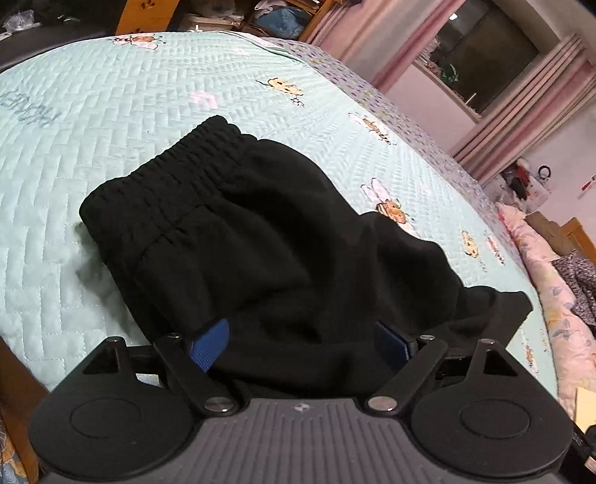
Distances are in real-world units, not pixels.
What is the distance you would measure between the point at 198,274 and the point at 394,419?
130mm

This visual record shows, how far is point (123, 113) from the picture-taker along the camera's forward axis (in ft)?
0.72

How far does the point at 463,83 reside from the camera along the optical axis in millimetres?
1986

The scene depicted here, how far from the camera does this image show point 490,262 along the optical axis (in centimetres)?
66.3

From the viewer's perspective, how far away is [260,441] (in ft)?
0.16

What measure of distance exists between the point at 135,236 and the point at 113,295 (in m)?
0.04

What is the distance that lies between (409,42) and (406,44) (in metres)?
0.04

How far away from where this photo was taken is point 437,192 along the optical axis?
69.3 centimetres

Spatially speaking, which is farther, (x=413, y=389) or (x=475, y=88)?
(x=475, y=88)

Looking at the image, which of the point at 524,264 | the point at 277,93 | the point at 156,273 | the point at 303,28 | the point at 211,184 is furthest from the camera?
the point at 303,28

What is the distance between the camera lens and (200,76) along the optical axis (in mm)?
348

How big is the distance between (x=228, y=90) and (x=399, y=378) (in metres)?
0.44

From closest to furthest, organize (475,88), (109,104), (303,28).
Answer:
(109,104)
(303,28)
(475,88)

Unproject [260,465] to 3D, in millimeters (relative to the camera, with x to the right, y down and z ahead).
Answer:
(-8, 40, 42)

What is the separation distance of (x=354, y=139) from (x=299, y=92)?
0.531 feet

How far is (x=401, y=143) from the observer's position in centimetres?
78.4

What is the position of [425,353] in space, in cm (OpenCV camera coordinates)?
(4.0, 3.2, 8.1)

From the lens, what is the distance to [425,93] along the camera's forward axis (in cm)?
197.4

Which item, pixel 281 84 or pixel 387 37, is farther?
pixel 387 37

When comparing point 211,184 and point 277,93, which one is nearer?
point 211,184

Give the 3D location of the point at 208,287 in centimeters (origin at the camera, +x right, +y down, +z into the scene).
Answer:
(-5.5, 1.8, 15.3)

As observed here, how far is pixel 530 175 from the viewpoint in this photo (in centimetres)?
186.2

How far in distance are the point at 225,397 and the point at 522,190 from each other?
9.215ft
